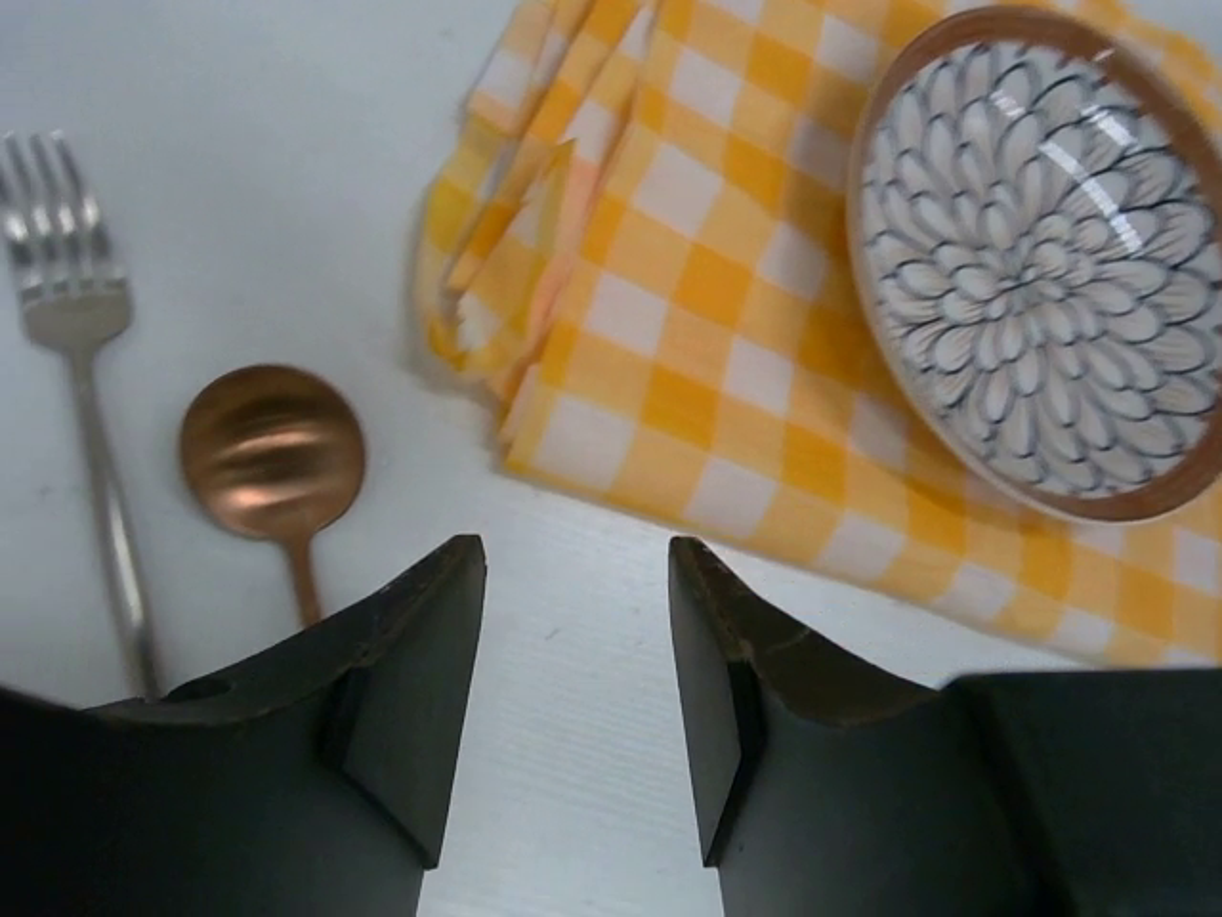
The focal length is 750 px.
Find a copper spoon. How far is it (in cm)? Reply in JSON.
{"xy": [270, 444], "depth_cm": 19.9}
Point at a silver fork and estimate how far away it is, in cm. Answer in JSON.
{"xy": [69, 277], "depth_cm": 20.9}
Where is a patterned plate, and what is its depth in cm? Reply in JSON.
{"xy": [1037, 182], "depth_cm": 31.9}
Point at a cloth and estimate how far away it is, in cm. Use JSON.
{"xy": [634, 256], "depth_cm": 25.4}
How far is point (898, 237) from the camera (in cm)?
28.8
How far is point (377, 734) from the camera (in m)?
0.080
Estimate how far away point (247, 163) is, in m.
0.231
